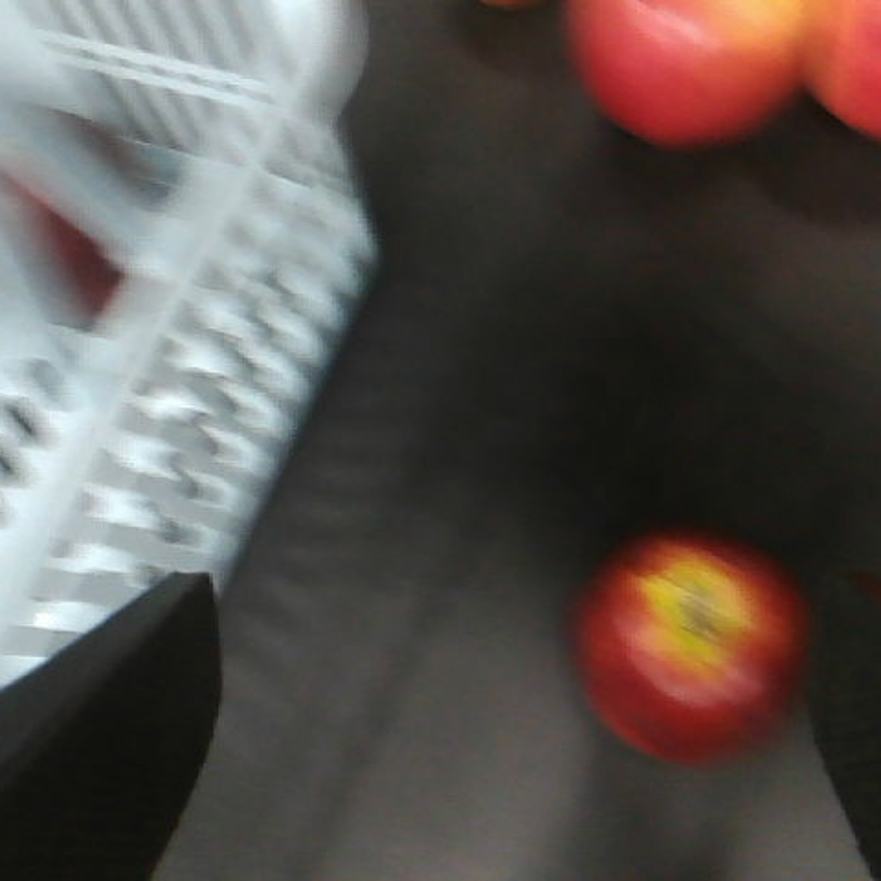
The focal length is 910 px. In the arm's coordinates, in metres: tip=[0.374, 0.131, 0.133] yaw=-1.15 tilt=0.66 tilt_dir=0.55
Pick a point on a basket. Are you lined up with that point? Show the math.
Basket: at (107, 454)
Spot straight below the gripper: (575, 669)
Gap right in the picture ≈ -0.114 m
Gap up in the picture ≈ 0.049 m
Picture right, in the arm's axes = (cos(yaw), sin(yaw)) = (cos(-1.15), sin(-1.15)) = (0.408, -0.913)
Picture up, in the arm's axes = (-sin(yaw), cos(yaw)) = (0.913, 0.408)
Move = gap right * picture right + gap up * picture up = -0.114 * (0.408, -0.913) + 0.049 * (0.913, 0.408) = (-0.002, 0.124) m
Target = tip + move = (0.374, 0.131) + (-0.002, 0.124) = (0.372, 0.255) m
Distance to move = sqrt((-0.002)^2 + 0.124^2) = 0.124 m
Lined up (within 0.02 m)? 0.124 >= 0.02, so no
